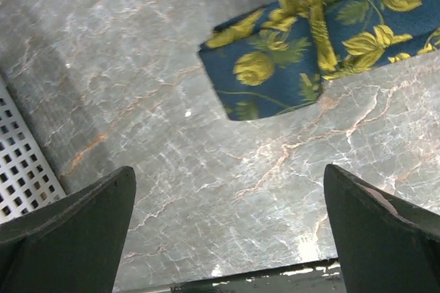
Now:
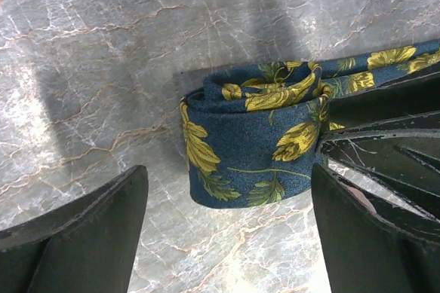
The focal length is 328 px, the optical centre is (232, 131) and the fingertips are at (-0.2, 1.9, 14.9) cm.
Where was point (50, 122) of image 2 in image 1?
[137, 69]
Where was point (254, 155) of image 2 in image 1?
[227, 80]
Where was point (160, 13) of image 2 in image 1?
out of view
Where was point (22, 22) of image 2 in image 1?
[112, 10]
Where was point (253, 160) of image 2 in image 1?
[228, 84]
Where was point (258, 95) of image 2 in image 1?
[215, 36]
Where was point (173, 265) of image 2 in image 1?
[231, 168]
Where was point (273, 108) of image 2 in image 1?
[226, 44]
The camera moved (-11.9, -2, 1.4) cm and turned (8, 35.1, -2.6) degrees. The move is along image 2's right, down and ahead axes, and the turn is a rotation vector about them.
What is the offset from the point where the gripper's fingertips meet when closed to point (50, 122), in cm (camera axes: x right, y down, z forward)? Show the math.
In image 1: (137, 69)
Lens distortion: small
Corrected for the turn = (137, 69) rotated by (-8, -35.1, 2.6) degrees = (-165, 85)
Shift in x = -165 - 50 = -215 px
Pixels from centre = -165 - 232 = -397 px
Depth = (focal length × move right - pixels from centre × move ahead) / shift = (328 × (-11.9) - (-397) × 1.4) / (-215) = (-3903.2 - (-555.8)) / (-215) = -3347.4 / (-215) = 15.6 cm
Right of the camera = (x - centre x) × depth / focal length = (50 - 232) × 15.6 / 328 = -8.7 cm
Down from the camera = (y - centre y) × depth / focal length = (122 - 131) × 15.6 / 328 = -0.4 cm
Offset = (right, down, depth) - fingertips = (-8.7, -0.4, 15.6) - (-0.2, 1.9, 14.9) = (-8.5, -2.3, 0.7) cm
If I closed now, would that point be between the fingertips? no
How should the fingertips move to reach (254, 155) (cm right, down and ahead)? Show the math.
In image 1: (227, 80)
Lens distortion: small
Corrected for the turn = (227, 80) rotated by (-8, -35.1, 2.6) degrees = (-3, 116)
Shift in x = -3 - 254 = -257 px
Pixels from centre = -3 - 232 = -235 px
Depth = (focal length × move right - pixels from centre × move ahead) / shift = (328 × (-11.9) - (-235) × 1.4) / (-257) = (-3903.2 - (-329)) / (-257) = -3574.2 / (-257) = 13.9 cm
Right of the camera = (x - centre x) × depth / focal length = (254 - 232) × 13.9 / 328 = 0.9 cm
Down from the camera = (y - centre y) × depth / focal length = (155 - 131) × 13.9 / 328 = 1.0 cm
Offset = (right, down, depth) - fingertips = (0.9, 1.0, 13.9) - (-0.2, 1.9, 14.9) = (1.1, -0.9, -1.0) cm
If I closed now, would that point be between the fingertips? maybe
